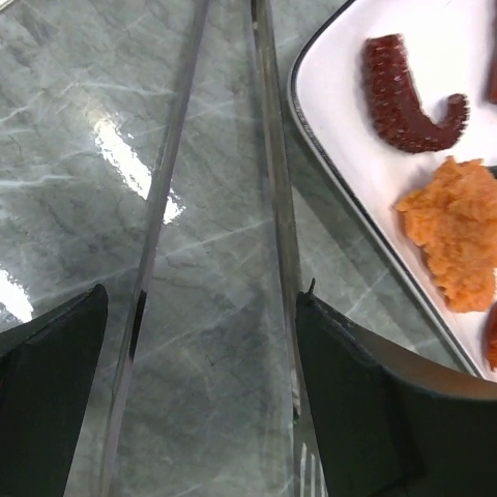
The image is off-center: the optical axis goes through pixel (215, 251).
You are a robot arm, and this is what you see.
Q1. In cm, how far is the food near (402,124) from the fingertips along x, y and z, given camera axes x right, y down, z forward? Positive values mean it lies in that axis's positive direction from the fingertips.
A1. (8.3, -7.0, 1.7)

